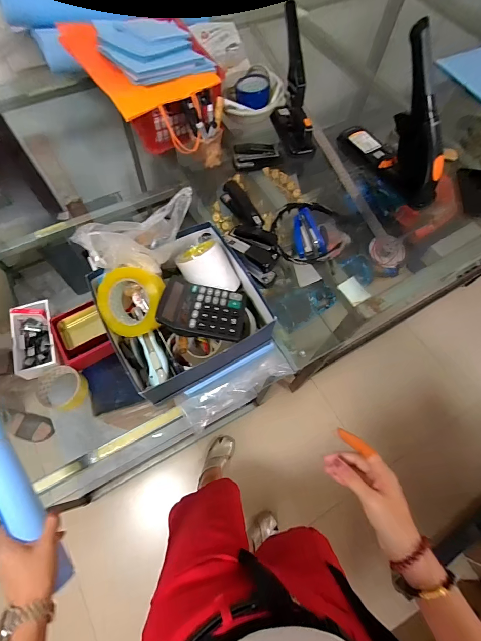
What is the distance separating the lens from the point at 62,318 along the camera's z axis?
680 millimetres

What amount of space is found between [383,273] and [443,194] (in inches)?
19.02

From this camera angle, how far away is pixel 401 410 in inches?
70.59

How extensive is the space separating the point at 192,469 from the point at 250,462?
0.315 m

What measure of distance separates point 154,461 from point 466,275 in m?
1.943

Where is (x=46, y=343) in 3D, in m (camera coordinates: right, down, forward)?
(-0.412, 0.049, 0.675)

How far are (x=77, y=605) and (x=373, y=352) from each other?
1.774m

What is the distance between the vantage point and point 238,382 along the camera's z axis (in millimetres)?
660

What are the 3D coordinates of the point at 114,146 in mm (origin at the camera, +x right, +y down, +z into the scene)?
(-596, -823, 1499)

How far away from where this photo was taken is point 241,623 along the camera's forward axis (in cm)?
38.2

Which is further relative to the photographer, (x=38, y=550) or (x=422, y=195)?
(x=422, y=195)

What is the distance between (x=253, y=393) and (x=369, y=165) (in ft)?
3.171

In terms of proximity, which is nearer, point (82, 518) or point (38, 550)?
point (38, 550)

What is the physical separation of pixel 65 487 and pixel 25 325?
2.672 feet

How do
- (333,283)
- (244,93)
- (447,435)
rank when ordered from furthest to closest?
(447,435), (244,93), (333,283)

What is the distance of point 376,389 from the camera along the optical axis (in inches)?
75.01

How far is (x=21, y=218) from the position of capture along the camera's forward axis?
1827 millimetres

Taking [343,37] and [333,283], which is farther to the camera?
[343,37]

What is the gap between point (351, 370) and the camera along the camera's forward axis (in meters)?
1.984

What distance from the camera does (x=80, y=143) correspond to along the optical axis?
4.712ft

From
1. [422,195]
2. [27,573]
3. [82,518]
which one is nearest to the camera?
[27,573]

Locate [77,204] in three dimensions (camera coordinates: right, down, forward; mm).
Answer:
(-855, -610, 1668)

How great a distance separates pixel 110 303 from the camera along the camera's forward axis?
0.568 meters
